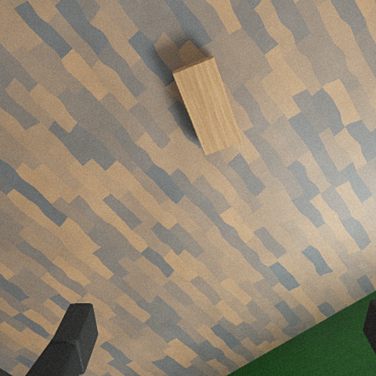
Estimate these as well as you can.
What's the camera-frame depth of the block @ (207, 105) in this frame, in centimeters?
29.5
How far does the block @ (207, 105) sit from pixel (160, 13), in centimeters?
9.0
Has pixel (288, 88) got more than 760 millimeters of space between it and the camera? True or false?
False
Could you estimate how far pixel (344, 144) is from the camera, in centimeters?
33.8
